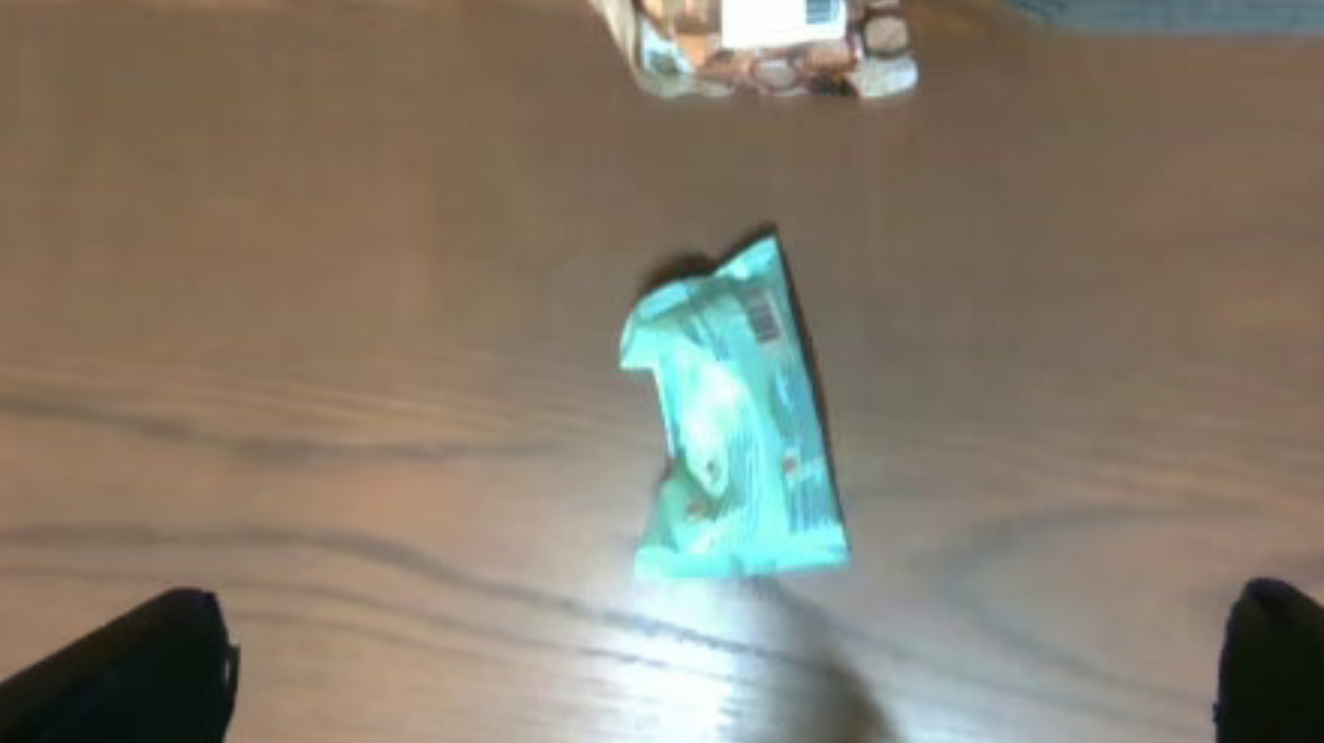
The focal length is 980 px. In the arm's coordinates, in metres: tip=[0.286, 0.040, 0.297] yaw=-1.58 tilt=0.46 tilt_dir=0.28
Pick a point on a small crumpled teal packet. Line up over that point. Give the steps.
Small crumpled teal packet: pixel (732, 404)
Where the gripper would land: (741, 381)
Error right in the picture ≈ -0.003 m
Error up in the picture ≈ -0.009 m
Picture right, in the arm's axes = (cos(yaw), sin(yaw)) = (cos(-1.58), sin(-1.58)) = (-0.009, -1.000)
Picture up, in the arm's axes = (-sin(yaw), cos(yaw)) = (1.000, -0.009)
Move = error right × picture right + error up × picture up = -0.003 × (-0.009, -1.000) + (-0.009) × (1.000, -0.009) = (-0.009, 0.003) m
Goal = tip + move = (0.286, 0.040) + (-0.009, 0.003) = (0.277, 0.043) m
Distance to move = √((-0.009)² + 0.003²) = 0.009 m
Already lined up (within 0.02 m)? 0.009 < 0.02, so yes
